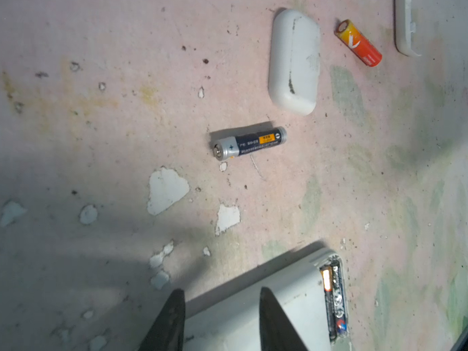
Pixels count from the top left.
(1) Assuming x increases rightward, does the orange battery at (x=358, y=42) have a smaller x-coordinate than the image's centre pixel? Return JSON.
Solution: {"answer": "no"}
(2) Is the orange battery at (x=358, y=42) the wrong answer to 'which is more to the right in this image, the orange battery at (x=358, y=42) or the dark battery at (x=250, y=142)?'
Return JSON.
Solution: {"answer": "no"}
